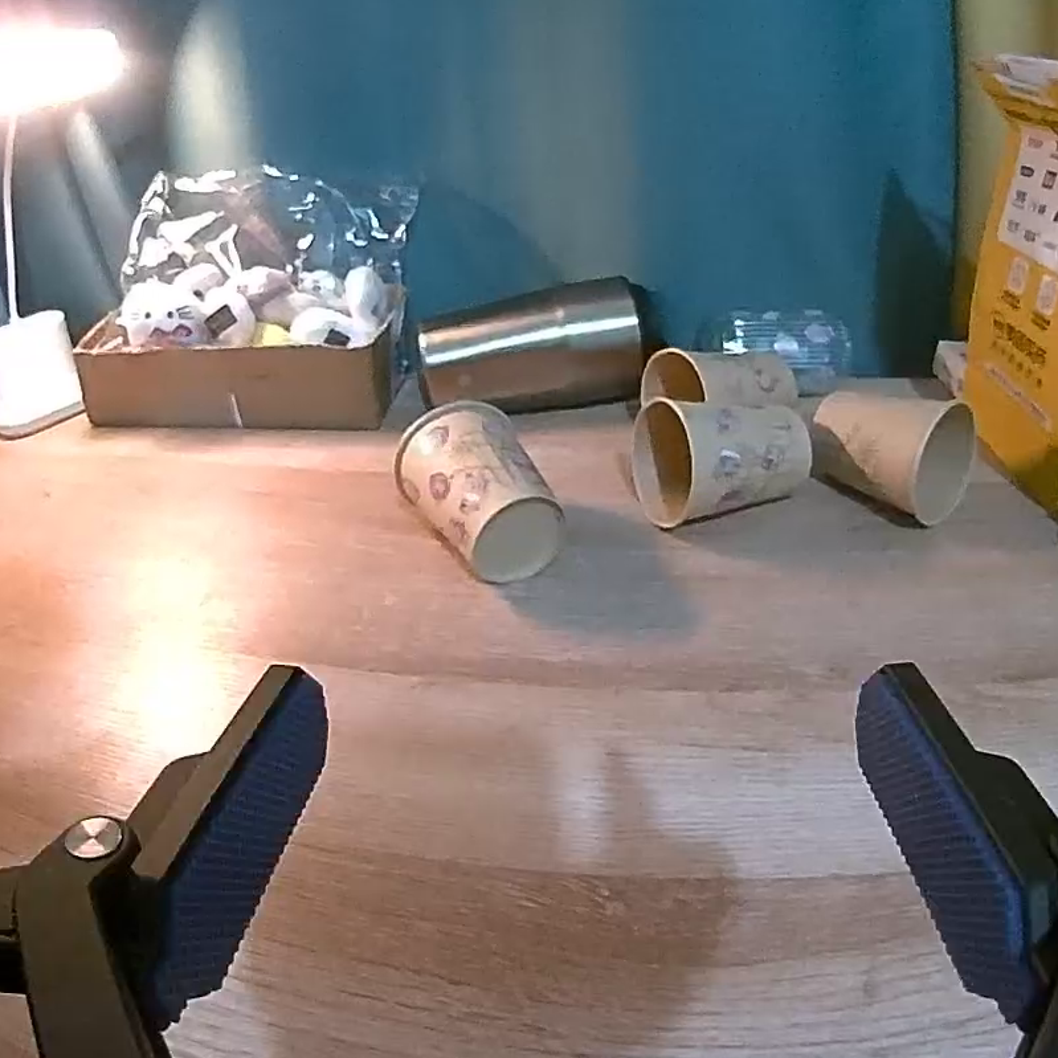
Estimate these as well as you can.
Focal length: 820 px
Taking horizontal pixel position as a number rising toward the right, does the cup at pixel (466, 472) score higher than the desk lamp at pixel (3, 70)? yes
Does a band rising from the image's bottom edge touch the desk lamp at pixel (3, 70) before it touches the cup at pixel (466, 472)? no
